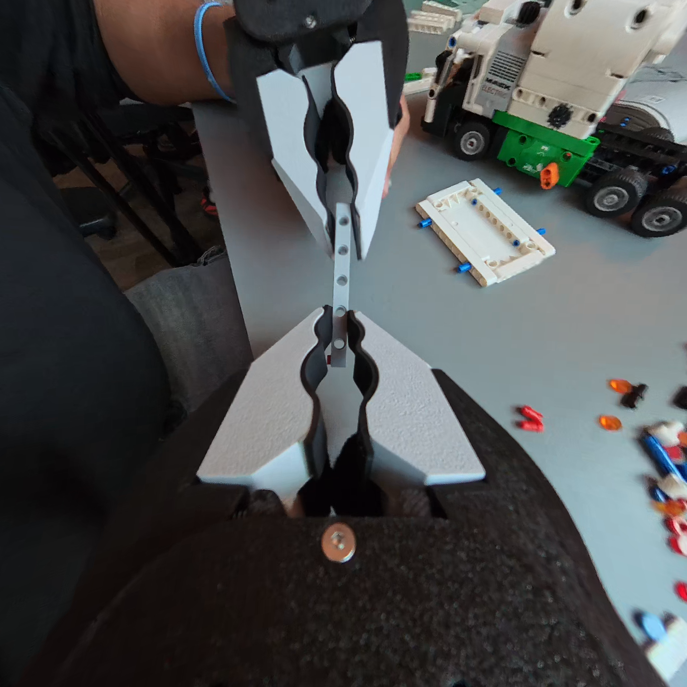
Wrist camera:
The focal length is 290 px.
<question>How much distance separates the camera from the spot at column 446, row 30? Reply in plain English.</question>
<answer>Depth: 0.347 m.</answer>
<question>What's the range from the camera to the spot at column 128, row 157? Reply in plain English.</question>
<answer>It's 0.526 m away.</answer>
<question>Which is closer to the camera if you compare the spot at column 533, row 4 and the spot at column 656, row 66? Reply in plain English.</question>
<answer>Closer: the spot at column 533, row 4</answer>
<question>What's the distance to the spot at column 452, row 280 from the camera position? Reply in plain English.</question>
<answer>It's 0.201 m away.</answer>
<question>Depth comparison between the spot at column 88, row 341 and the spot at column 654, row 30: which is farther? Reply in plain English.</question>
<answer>That's the spot at column 88, row 341.</answer>
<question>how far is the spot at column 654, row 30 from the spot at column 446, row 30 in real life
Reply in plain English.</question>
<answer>Roughly 0.301 m.</answer>
